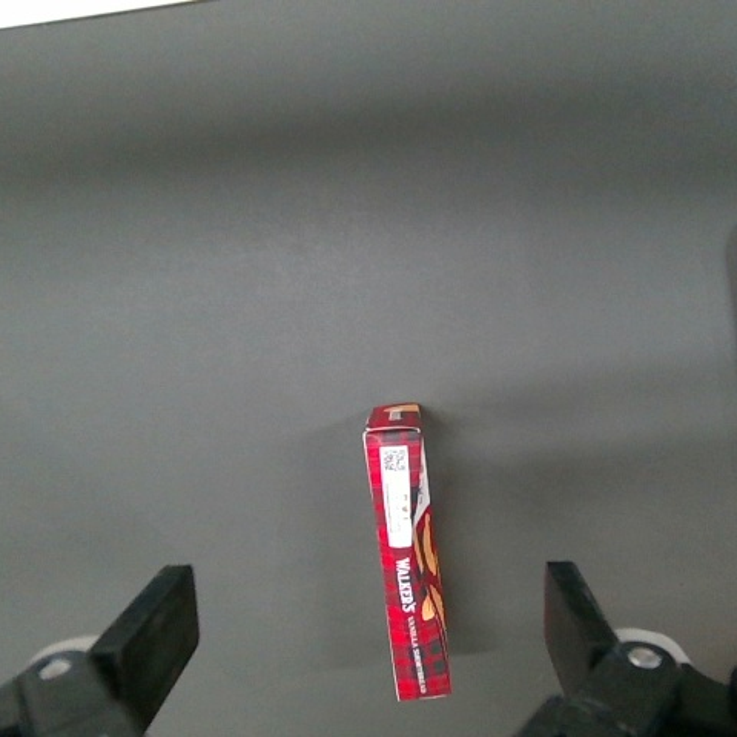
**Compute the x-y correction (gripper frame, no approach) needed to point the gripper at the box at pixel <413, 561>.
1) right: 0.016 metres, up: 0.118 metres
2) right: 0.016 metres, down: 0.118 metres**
2

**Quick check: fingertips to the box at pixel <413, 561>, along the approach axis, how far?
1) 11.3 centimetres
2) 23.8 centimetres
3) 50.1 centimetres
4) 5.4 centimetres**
2

